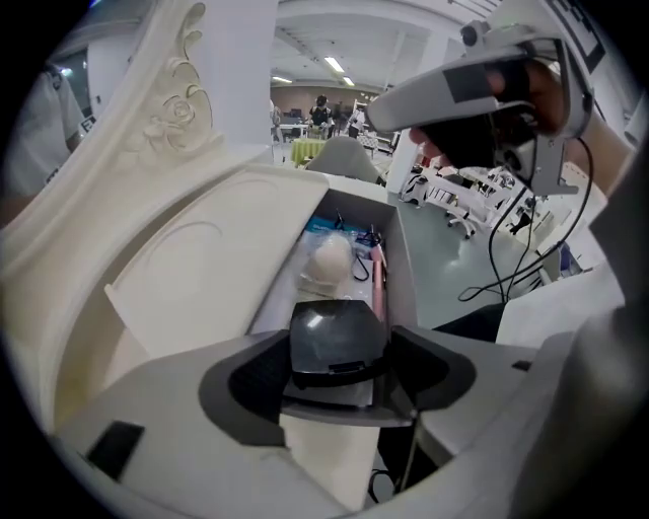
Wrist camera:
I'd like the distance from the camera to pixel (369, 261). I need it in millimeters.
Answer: 191
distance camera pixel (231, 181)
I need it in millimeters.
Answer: 178
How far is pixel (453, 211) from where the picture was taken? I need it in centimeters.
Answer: 211.6
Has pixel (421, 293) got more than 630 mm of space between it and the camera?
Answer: yes
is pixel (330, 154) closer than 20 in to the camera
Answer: no
